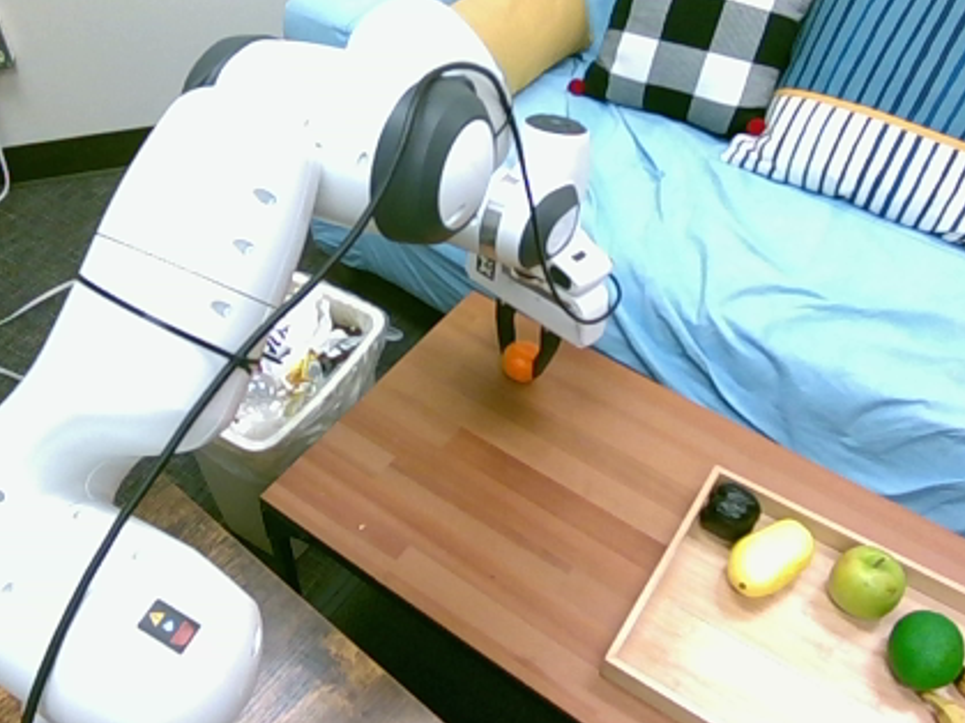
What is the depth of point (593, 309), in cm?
105.1
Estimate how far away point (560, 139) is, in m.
0.957
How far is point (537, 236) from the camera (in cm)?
92.6
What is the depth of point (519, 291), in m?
1.124
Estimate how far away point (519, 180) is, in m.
0.942
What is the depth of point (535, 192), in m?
0.930
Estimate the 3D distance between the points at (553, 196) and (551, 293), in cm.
17.8
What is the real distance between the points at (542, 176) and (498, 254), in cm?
9.2
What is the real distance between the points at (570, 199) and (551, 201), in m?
0.030
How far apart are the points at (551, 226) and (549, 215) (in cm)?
1.2
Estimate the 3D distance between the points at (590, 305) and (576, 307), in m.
0.016
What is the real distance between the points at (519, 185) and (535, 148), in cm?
5.1
